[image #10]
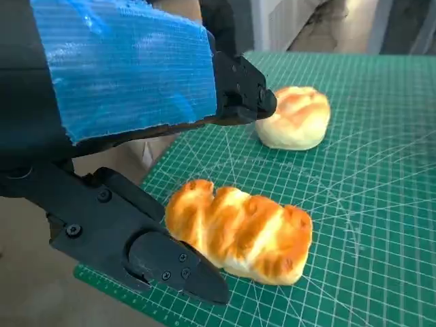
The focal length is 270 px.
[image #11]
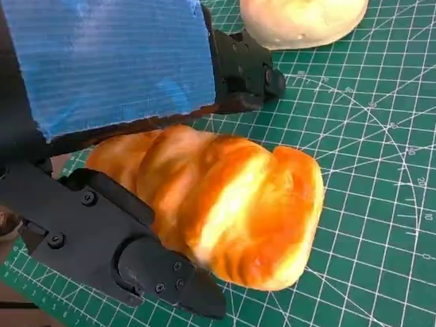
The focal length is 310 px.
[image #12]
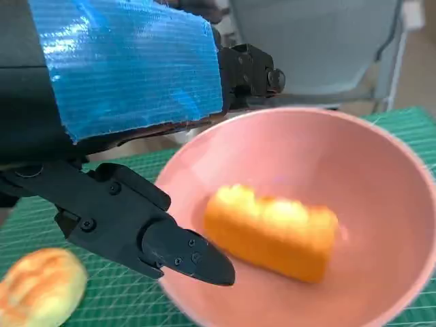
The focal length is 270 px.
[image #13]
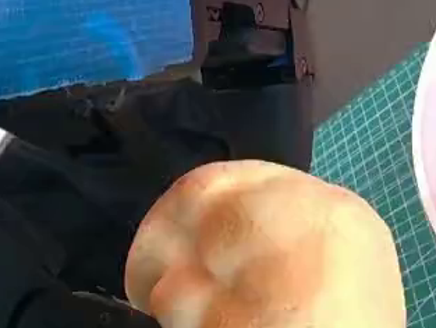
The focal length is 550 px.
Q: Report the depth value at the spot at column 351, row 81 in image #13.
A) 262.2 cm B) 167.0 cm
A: B
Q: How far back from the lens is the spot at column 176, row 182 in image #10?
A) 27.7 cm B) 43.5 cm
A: A
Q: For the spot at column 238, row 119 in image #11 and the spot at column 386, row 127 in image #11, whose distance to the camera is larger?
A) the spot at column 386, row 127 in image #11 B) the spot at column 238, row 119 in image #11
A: B
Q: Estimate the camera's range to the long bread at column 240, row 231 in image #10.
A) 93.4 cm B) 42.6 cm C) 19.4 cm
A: C
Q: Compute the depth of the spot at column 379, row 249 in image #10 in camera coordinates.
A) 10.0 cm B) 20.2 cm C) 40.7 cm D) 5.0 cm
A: B
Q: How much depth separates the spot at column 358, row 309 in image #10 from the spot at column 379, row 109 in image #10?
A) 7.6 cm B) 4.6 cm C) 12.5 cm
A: C
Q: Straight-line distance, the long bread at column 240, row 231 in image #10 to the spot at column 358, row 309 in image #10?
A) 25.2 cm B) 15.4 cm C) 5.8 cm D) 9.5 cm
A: D
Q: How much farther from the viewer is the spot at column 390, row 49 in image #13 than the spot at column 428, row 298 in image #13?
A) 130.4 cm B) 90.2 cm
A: A
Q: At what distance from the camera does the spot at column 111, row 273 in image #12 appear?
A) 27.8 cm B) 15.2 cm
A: A
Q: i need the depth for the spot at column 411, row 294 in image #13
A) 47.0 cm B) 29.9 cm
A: B
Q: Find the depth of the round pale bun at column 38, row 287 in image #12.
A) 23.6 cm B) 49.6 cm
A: A
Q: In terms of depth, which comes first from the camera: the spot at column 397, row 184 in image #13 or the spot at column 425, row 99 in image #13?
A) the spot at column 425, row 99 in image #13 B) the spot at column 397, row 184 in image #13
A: A
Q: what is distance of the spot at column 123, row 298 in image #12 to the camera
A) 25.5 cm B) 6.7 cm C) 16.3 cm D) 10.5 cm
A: A
